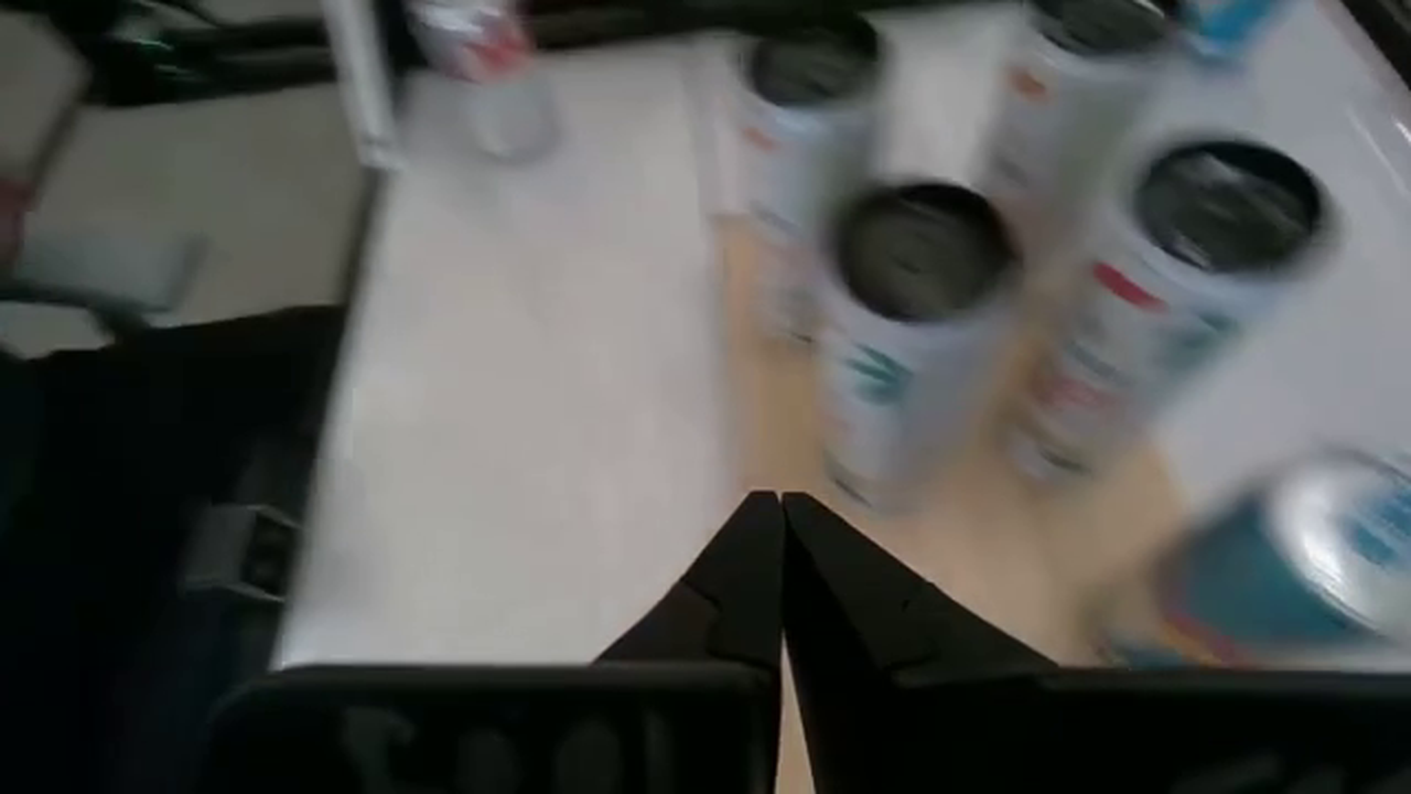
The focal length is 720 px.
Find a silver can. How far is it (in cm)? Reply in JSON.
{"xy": [477, 45], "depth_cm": 44.8}
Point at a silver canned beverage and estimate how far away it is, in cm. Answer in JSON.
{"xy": [810, 67], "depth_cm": 25.3}
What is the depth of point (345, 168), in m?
0.609
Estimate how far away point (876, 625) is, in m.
0.065
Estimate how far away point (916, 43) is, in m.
0.561
